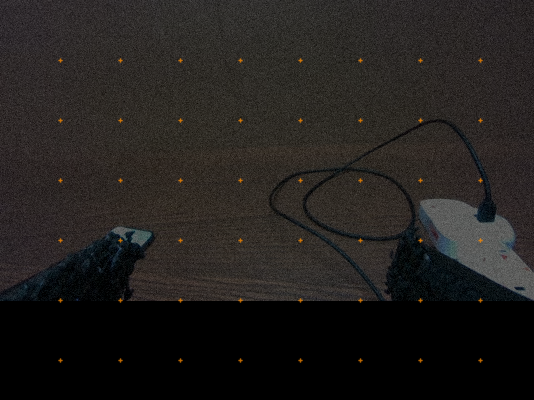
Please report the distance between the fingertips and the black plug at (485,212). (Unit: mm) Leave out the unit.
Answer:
289
